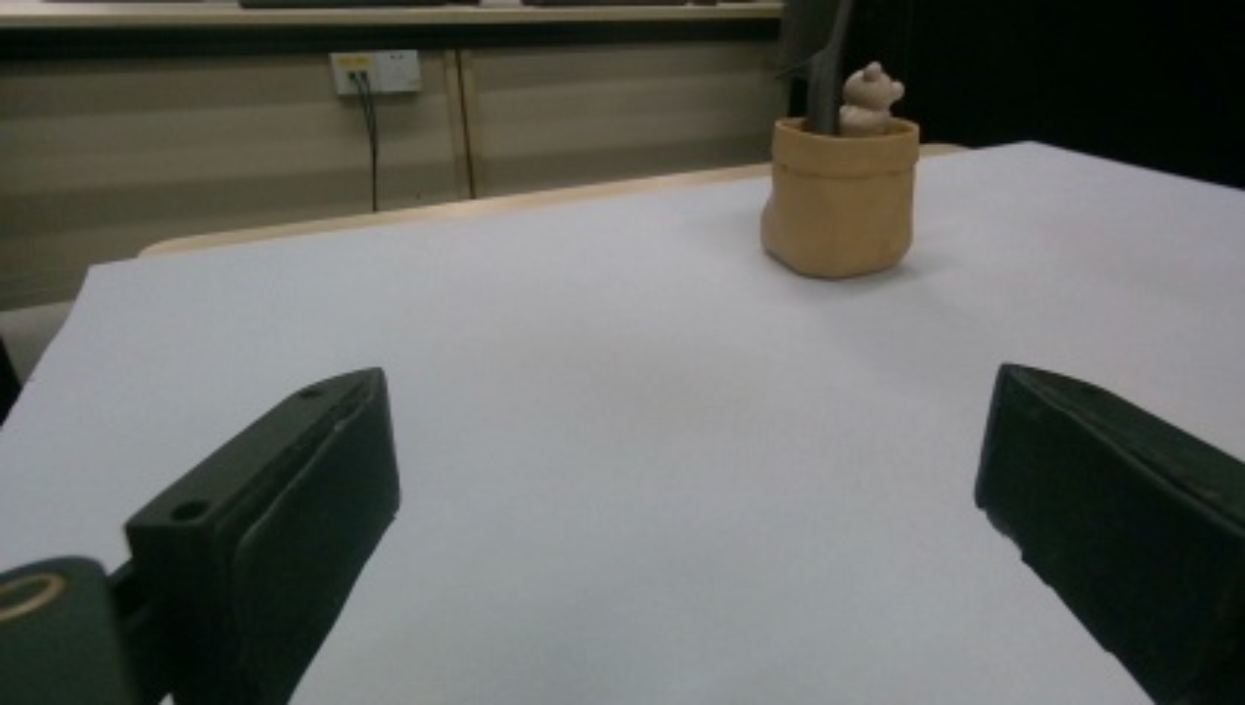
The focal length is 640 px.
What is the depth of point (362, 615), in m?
0.17
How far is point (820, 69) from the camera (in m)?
0.36
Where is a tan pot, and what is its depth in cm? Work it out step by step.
Position in the image: (835, 218)
Opposite edges: (772, 191), (910, 201)
Apparent span = √((910 - 772)² + (201 - 191)²) = 138 px
Actual span ≈ 7.4 cm
Distance from the camera = focal length × actual span / apparent span = 640 × 7.4 / 138 = 34.3 cm
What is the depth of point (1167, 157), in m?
0.86
